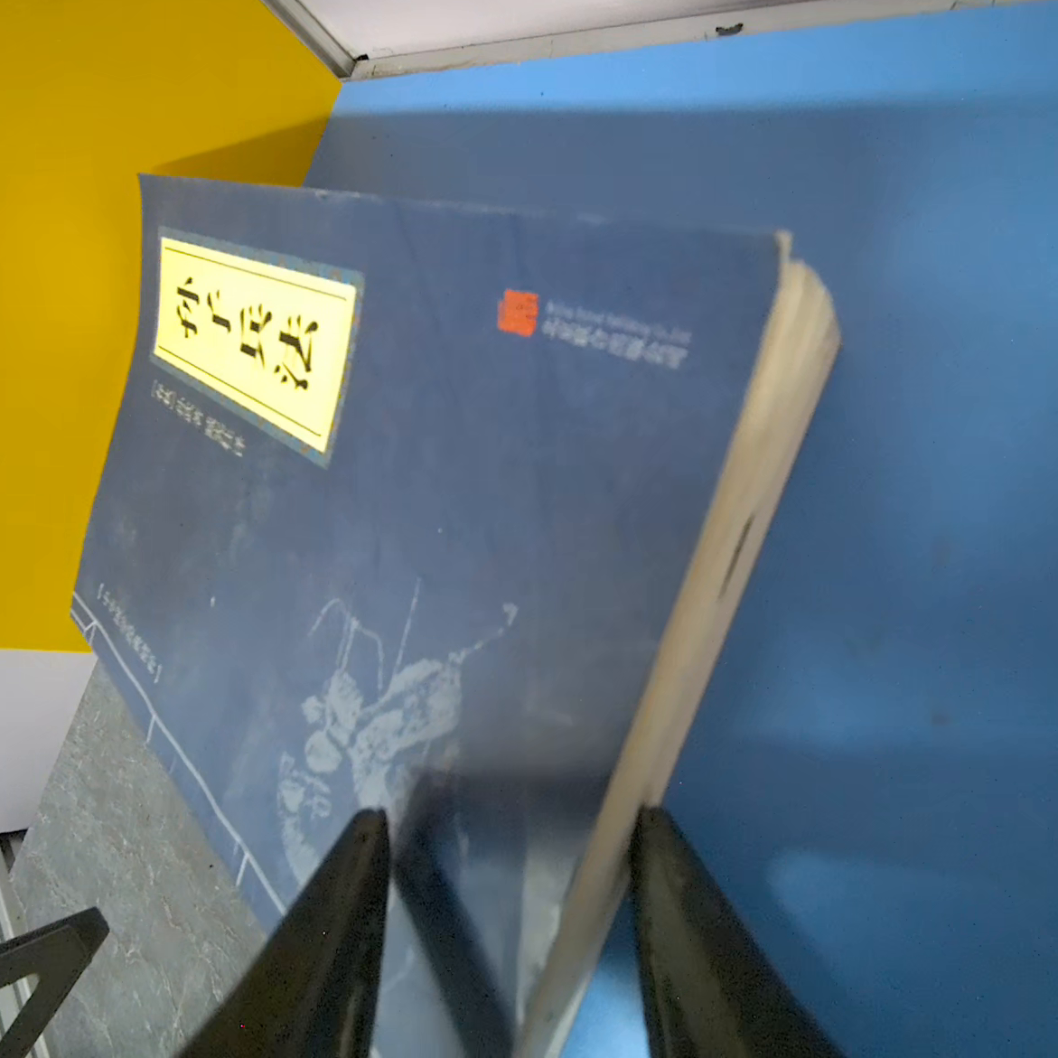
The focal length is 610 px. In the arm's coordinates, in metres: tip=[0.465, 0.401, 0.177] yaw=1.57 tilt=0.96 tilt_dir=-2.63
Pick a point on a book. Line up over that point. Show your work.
Book: pixel (458, 435)
Where the gripper would land: (499, 844)
Error right in the picture: about 0.005 m (as if seen from straight overhead; perspective puts the point's pixel left of the landing spot)
Error up in the picture: about 0.056 m
Picture right, in the arm's axes = (cos(yaw), sin(yaw)) = (cos(1.57), sin(1.57)) = (0.001, 1.000)
Picture up, in the arm's axes = (-sin(yaw), cos(yaw)) = (-1.000, 0.001)
Move = error right * picture right + error up * picture up = 0.005 * (0.001, 1.000) + 0.056 * (-1.000, 0.001) = (-0.056, 0.005) m
Target = tip + move = (0.465, 0.401) + (-0.056, 0.005) = (0.409, 0.406) m
Length of the move = sqrt((-0.056)^2 + 0.005^2) = 0.056 m
Lined up before the move (within 0.02 m)? 0.056 >= 0.02, so no
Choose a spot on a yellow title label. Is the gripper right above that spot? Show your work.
Yellow title label: pixel (254, 329)
Where the gripper would land: (499, 844)
Error right in the picture: about -0.054 m
Error up in the picture: about 0.095 m
Picture right, in the arm's axes = (cos(yaw), sin(yaw)) = (cos(1.57), sin(1.57)) = (0.001, 1.000)
Picture up, in the arm's axes = (-sin(yaw), cos(yaw)) = (-1.000, 0.001)
Move = error right * picture right + error up * picture up = -0.054 * (0.001, 1.000) + 0.095 * (-1.000, 0.001) = (-0.095, -0.054) m
Target = tip + move = (0.465, 0.401) + (-0.095, -0.054) = (0.370, 0.347) m
Length of the move = sqrt((-0.095)^2 + (-0.054)^2) = 0.109 m
Lined up (within 0.02 m)? 0.109 >= 0.02, so no
